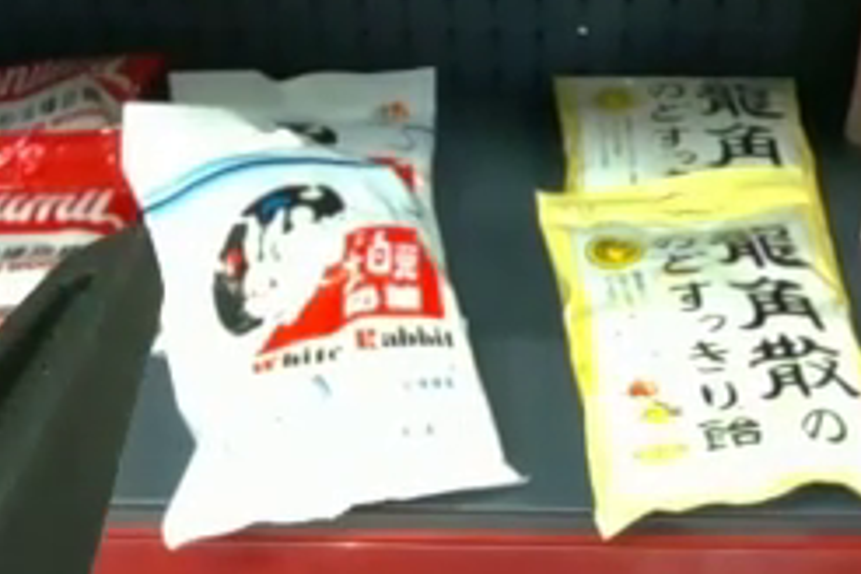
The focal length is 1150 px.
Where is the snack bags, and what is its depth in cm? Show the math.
Position in the image: (722, 341)
Endpoints: (580, 379), (852, 328)
Apparent size = sqrt((852 - 580)^2 + (379 - 328)^2) = 277 px
Physical size: about 12.1 cm
Distance from the camera = focal length * physical size / apparent size = 1150 * 12.1 / 277 = 50.2 cm
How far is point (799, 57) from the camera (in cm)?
62.6
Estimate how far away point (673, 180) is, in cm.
56.5
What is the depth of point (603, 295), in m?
0.509
